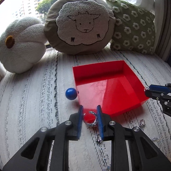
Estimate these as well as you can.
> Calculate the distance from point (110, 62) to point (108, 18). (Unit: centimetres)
About 23 centimetres.
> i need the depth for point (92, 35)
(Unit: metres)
About 0.32 metres.
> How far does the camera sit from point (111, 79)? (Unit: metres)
About 0.29 metres.
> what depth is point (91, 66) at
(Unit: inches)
About 11 inches.
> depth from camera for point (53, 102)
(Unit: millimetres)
About 246 millimetres.
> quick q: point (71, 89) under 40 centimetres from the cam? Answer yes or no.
Yes.
